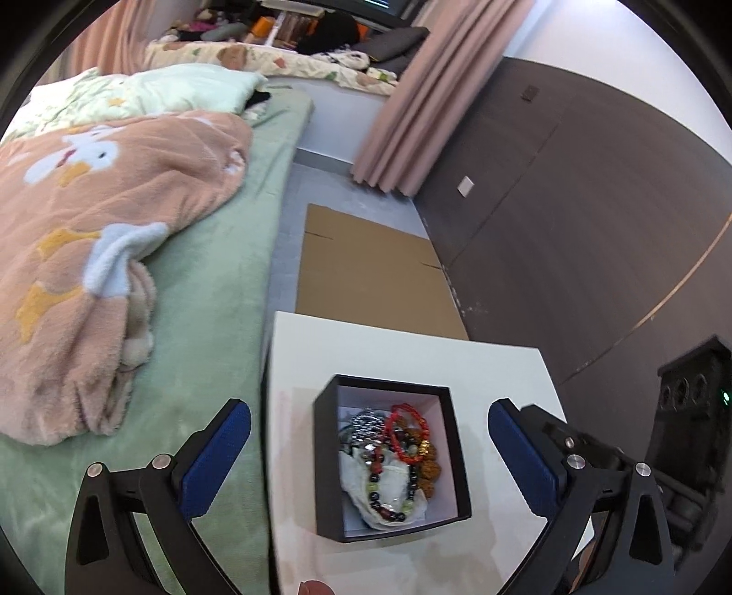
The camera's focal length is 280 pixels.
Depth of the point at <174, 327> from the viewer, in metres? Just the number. 0.215
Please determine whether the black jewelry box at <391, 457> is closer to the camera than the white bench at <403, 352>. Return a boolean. true
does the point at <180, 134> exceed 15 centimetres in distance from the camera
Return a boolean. true
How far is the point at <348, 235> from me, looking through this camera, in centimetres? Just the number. 120.9
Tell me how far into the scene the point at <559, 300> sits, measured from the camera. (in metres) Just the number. 0.741
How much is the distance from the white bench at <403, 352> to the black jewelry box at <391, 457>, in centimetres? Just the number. 14.0
